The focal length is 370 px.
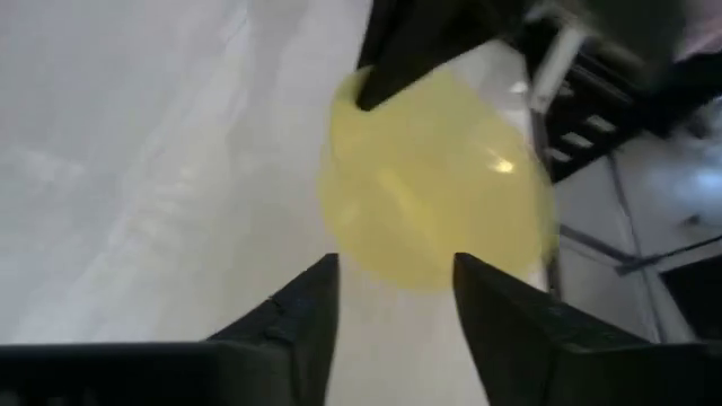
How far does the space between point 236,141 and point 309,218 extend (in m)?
0.081

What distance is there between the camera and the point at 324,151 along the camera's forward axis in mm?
308

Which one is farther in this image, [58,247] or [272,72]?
[272,72]

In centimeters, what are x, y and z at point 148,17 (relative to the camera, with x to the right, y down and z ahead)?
(-17.7, -15.5, 29.6)

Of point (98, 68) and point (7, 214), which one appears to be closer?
point (7, 214)

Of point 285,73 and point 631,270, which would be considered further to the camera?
point 631,270

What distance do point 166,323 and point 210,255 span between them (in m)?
0.045

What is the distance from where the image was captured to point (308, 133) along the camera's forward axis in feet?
1.012

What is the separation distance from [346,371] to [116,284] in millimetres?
141

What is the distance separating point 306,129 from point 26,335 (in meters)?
0.218

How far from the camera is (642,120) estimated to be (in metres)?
0.588

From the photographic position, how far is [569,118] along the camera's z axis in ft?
2.035

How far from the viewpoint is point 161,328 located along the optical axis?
19.6 cm

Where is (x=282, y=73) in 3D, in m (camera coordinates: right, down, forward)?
(-0.074, -0.121, 0.329)

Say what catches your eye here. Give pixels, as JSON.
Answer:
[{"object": "bowl", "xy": [434, 193]}]

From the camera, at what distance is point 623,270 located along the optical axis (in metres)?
1.396

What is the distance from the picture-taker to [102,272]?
0.197m

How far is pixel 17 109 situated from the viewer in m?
0.219
